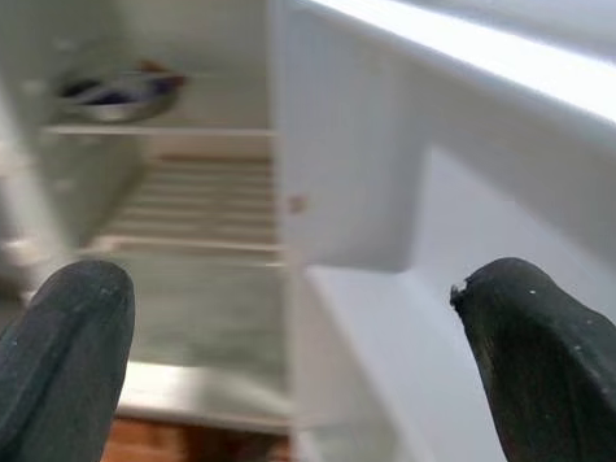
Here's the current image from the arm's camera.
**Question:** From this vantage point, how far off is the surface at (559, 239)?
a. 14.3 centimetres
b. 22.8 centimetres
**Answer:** b.

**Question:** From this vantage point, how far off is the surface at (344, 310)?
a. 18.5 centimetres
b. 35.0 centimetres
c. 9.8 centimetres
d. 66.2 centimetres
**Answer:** b.

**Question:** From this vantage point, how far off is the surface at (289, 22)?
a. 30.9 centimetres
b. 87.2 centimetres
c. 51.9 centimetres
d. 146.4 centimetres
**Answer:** a.

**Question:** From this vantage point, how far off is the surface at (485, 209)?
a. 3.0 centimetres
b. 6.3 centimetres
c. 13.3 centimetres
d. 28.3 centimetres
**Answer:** d.

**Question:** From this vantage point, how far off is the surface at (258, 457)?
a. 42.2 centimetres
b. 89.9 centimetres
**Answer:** b.

